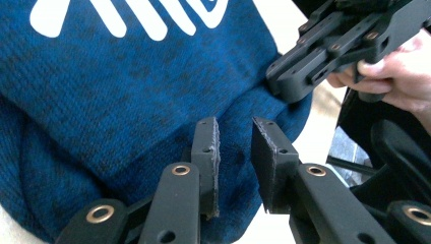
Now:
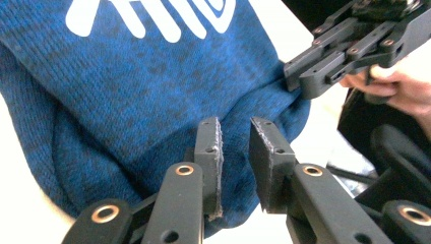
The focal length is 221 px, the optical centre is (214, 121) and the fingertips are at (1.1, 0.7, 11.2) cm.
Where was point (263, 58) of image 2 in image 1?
[258, 54]
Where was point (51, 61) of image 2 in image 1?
[12, 66]
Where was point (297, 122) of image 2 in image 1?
[296, 123]
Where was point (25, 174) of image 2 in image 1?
out of view
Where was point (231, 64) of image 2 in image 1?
[223, 63]
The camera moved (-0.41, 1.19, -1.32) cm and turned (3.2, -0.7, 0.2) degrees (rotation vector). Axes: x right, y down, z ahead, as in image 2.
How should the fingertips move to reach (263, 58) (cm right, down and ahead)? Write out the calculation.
In image 1: (258, 54)
Lens distortion: small
With the camera's turn undone = (258, 54) rotated by (-3.2, 0.7, -0.2) degrees = (260, 67)
Parallax in y = 67 - 58 = 9 px, too small to triangulate
Depth by eye: about 20.3 cm
Right of the camera = (x - centre x) * depth / focal length = (263 - 214) * 20.3 / 221 = 4.5 cm
Down from the camera = (y - centre y) * depth / focal length = (58 - 121) * 20.3 / 221 = -5.8 cm
Offset = (right, down, depth) - fingertips = (4.5, -5.8, 20.3) - (1.1, 0.7, 11.2) = (3.4, -6.5, 9.1) cm
Would closing now pinch that exact spot? no
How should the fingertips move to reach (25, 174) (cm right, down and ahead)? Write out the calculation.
In image 1: out of view, so can't triangulate
Depth by eye: about 9.8 cm
Right of the camera = (x - centre x) * depth / focal length = (25 - 214) * 9.8 / 221 = -8.4 cm
Down from the camera = (y - centre y) * depth / focal length = (174 - 121) * 9.8 / 221 = 2.4 cm
Offset = (right, down, depth) - fingertips = (-8.4, 2.4, 9.8) - (1.1, 0.7, 11.2) = (-9.5, 1.7, -1.4) cm
Would closing now pinch that exact spot? no
